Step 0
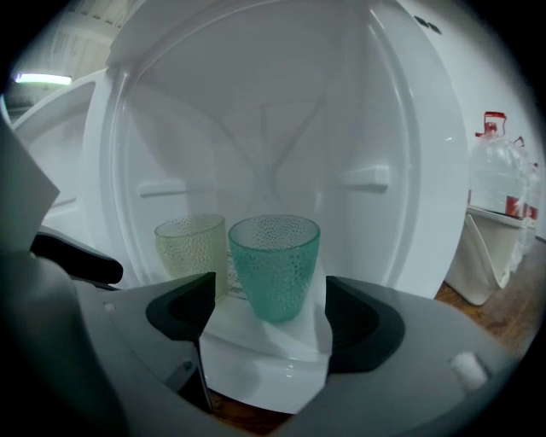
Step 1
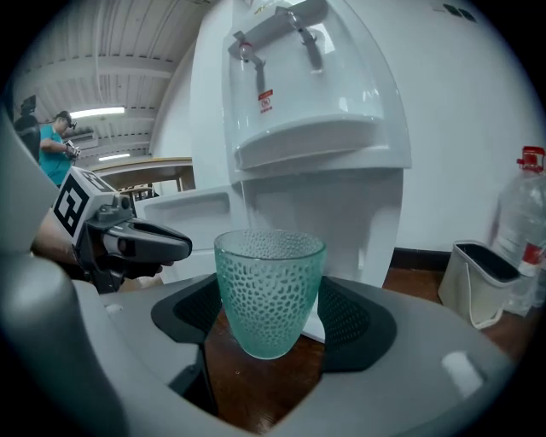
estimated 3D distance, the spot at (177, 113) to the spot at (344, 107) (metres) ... 2.447
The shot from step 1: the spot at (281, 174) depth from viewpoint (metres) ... 0.182
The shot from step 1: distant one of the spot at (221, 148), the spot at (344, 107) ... spot at (221, 148)
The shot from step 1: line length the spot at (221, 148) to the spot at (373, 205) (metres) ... 0.630
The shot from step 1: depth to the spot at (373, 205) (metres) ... 0.165
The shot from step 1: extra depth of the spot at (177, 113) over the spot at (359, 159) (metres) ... 1.285
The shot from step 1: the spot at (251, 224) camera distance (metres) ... 0.307
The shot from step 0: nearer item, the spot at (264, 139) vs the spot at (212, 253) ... spot at (212, 253)
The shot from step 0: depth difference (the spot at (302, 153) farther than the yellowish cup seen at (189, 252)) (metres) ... 0.082
